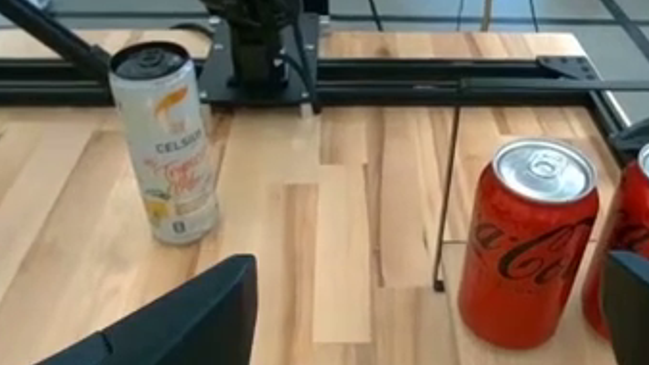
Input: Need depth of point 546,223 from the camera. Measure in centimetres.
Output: Its depth is about 30.6 centimetres.
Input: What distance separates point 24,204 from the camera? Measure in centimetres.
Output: Looks like 56.5 centimetres.
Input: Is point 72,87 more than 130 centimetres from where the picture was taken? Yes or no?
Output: no
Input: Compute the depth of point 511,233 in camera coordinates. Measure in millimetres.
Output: Depth: 317 millimetres.
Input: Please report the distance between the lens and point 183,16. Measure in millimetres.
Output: About 2715 millimetres from the camera.
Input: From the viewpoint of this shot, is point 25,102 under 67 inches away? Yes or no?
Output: yes
